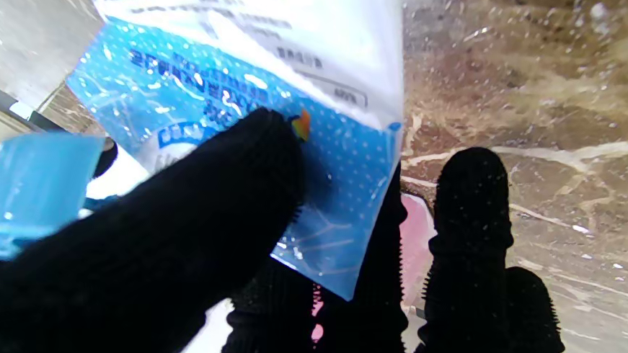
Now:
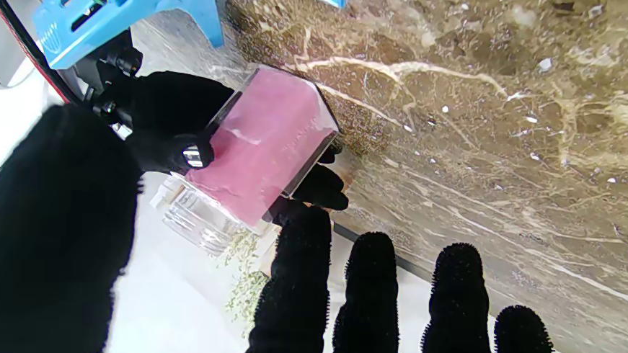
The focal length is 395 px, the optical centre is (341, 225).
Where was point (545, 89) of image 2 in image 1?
out of view
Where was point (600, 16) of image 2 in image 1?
out of view
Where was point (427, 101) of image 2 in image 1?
out of view
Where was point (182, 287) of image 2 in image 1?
out of view
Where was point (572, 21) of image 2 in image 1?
out of view
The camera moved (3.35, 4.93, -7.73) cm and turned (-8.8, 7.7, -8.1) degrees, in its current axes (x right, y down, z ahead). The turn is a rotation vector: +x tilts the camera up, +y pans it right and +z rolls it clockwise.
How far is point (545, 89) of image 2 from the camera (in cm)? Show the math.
In image 1: out of view, so can't triangulate
Estimated depth ≈ 15.6 cm
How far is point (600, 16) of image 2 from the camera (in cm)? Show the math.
In image 1: out of view, so can't triangulate
Estimated depth ≈ 11.9 cm
